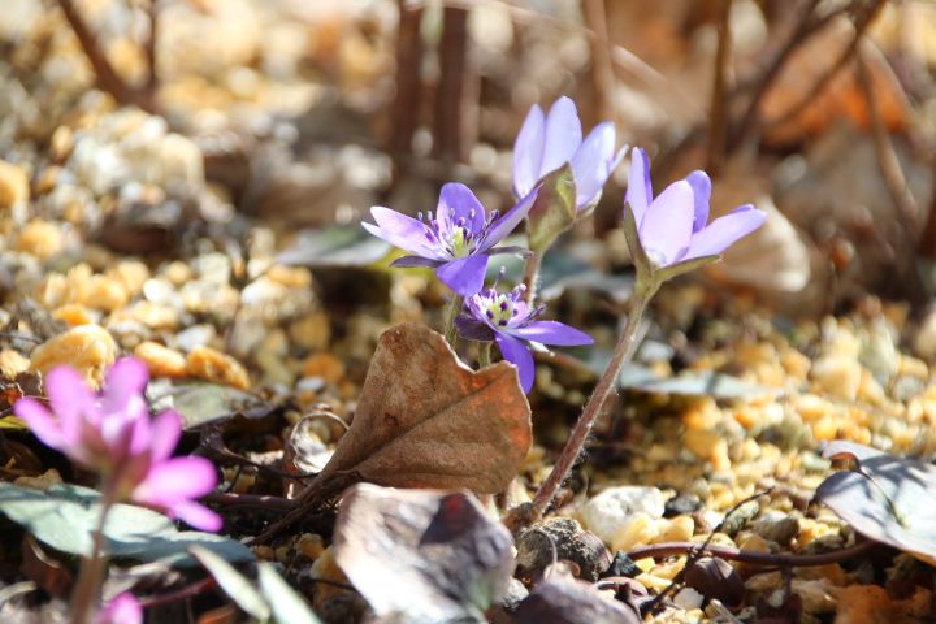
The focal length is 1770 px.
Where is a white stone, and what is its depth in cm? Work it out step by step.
Location: (620, 508)
Endpoints: (583, 521), (662, 494)
Span in the image = √((662 − 583)² + (521 − 494)²) = 83 px
Physical span ≈ 1.5 cm
Distance = focal length × physical span / span in the image = 1770 × 1.5 / 83 = 32.0 cm
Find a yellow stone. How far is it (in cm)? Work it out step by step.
Location: (77, 352)
Endpoints: (30, 356), (116, 349)
Span in the image = √((116 − 30)² + (356 − 349)²) = 86 px
Physical span ≈ 1.5 cm
Distance = focal length × physical span / span in the image = 1770 × 1.5 / 86 = 30.9 cm
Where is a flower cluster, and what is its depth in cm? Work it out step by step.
Location: (546, 219)
Endpoints: (394, 265), (753, 207)
Span in the image = √((753 − 394)² + (265 − 207)²) = 364 px
Physical span ≈ 5.8 cm
Distance = focal length × physical span / span in the image = 1770 × 5.8 / 364 = 28.2 cm
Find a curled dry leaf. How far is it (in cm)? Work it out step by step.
Location: (434, 419)
Endpoints: (356, 411), (531, 429)
Span in the image = √((531 − 356)² + (429 − 411)²) = 176 px
Physical span ≈ 2.8 cm
Distance = focal length × physical span / span in the image = 1770 × 2.8 / 176 = 28.2 cm
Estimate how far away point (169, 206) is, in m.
0.40
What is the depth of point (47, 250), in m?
0.38
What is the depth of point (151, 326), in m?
0.36
